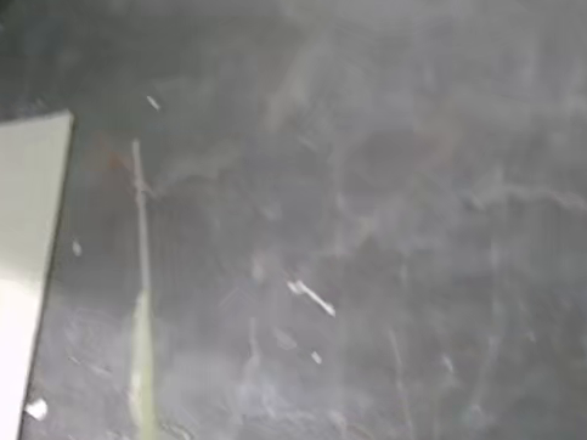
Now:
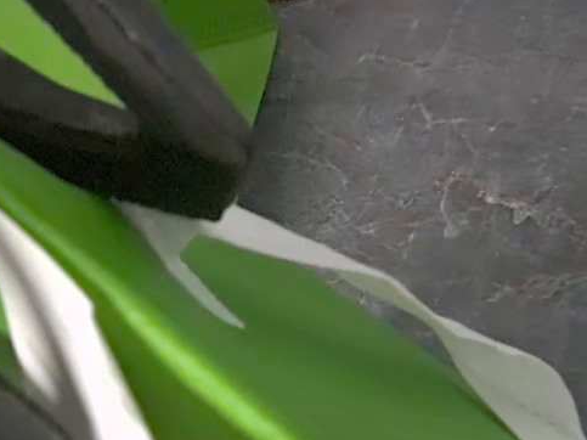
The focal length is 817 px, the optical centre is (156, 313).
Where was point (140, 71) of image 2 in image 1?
moved
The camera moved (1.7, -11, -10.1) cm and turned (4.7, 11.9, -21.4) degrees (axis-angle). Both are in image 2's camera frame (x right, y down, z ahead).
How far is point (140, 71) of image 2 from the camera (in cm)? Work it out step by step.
Match in image 1: it moved, so can't triangulate
Depth by eye ≈ 9.6 cm
